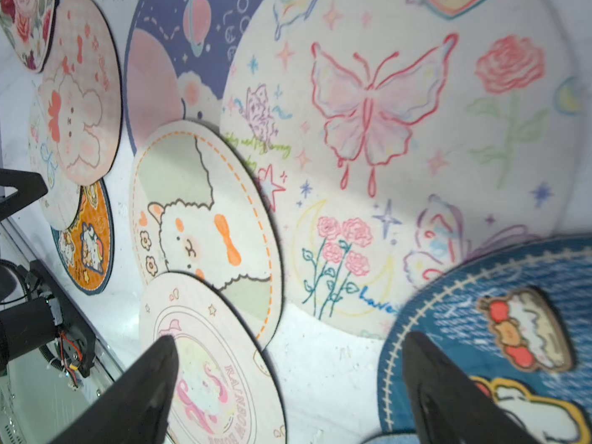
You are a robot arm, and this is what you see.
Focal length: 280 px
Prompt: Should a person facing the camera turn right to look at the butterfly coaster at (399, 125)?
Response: no

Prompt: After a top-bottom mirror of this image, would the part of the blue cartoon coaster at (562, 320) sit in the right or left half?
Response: right

